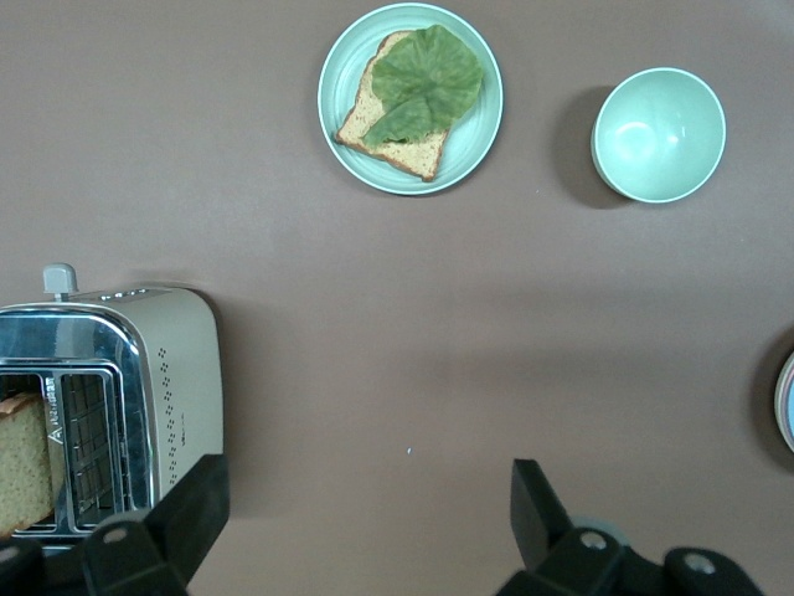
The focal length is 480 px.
| tool-frame move to the plate seen at column 473, row 135 | Right 4 in; up 8 in; forward 15 in. |
| the toaster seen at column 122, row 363 from gripper fingertips | 12 in. |
